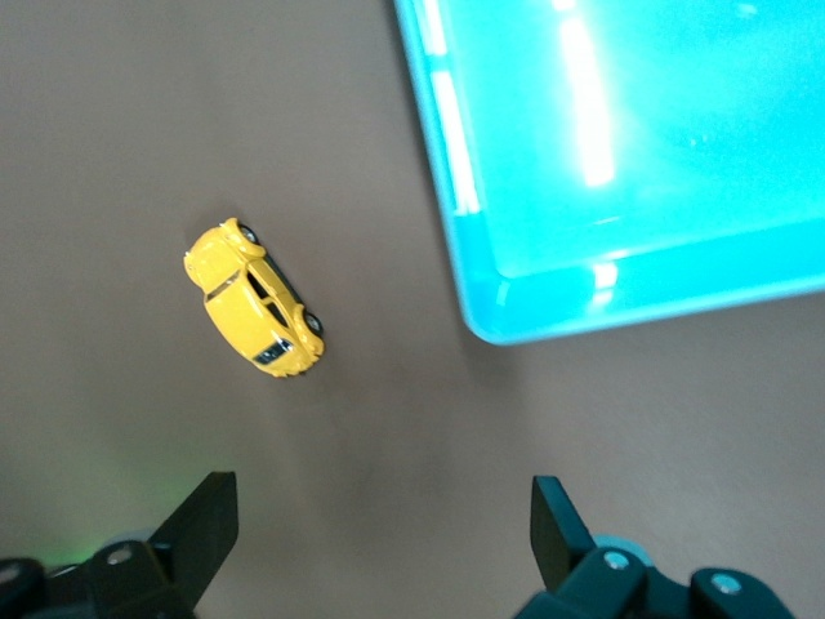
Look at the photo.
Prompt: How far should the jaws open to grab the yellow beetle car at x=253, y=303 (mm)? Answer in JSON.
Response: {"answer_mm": 54}

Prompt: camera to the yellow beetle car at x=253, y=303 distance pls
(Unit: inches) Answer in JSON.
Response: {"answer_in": 11.7}

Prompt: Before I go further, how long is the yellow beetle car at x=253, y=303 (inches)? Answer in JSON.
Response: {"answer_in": 4.2}

